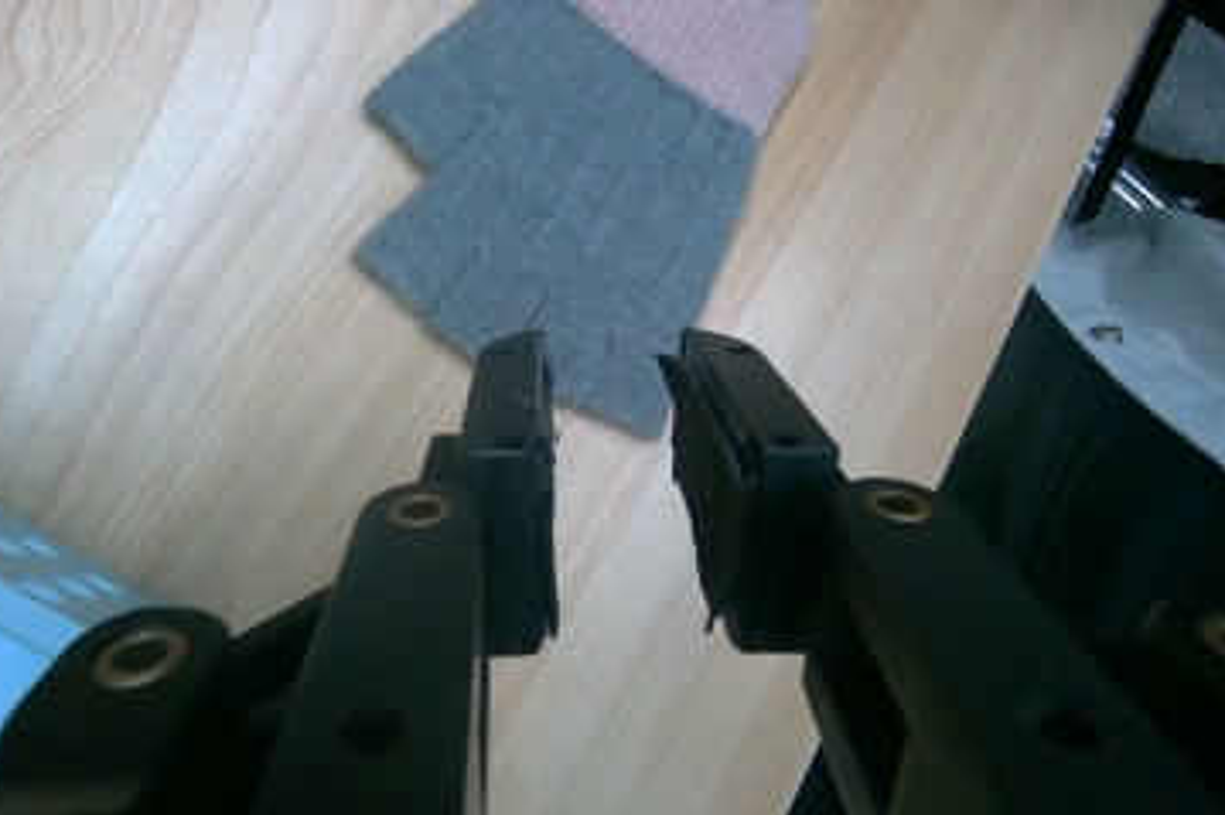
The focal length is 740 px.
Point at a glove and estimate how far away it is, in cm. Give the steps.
Location: (581, 110)
Opposite edges: (381, 87), (734, 222)
Size in the image = √((734 - 381)² + (222 - 87)²) = 378 px
Real size ≈ 10.9 cm
Distance = focal length × real size / size in the image = 740 × 10.9 / 378 = 21.3 cm
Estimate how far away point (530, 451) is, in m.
0.082
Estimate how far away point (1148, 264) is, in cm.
28.2
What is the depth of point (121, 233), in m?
0.184
